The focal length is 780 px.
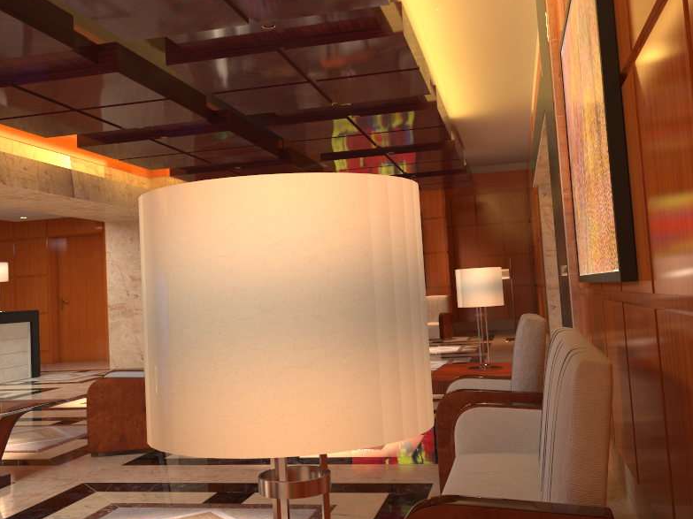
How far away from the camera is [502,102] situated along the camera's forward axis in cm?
1312

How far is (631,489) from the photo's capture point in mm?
3957

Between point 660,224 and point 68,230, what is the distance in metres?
15.5

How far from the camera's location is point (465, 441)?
371 cm

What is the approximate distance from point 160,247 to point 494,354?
1246 cm

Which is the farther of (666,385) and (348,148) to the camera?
(348,148)

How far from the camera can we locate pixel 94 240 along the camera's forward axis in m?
16.6

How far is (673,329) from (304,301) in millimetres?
1805

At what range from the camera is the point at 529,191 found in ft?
56.3

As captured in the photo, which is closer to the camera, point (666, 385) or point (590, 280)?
point (666, 385)

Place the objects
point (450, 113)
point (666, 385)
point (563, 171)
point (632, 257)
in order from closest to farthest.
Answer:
point (666, 385) → point (632, 257) → point (563, 171) → point (450, 113)

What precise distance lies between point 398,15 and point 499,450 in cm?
411

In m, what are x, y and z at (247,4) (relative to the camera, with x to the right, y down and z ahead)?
(-0.72, -1.86, 5.64)

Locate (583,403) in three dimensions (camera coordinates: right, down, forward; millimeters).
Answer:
(621, 377, 2092)

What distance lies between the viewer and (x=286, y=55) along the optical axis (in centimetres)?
699

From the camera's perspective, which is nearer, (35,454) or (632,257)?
(632,257)

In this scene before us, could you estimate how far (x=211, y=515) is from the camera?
4229mm

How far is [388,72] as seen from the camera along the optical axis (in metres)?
7.69

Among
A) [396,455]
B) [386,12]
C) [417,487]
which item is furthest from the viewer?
[386,12]

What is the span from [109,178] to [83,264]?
165 inches

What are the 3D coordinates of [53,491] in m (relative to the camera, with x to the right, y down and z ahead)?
(-1.85, 1.47, 4.98)

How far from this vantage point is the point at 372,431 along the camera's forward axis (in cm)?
80

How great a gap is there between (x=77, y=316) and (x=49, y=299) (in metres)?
0.68
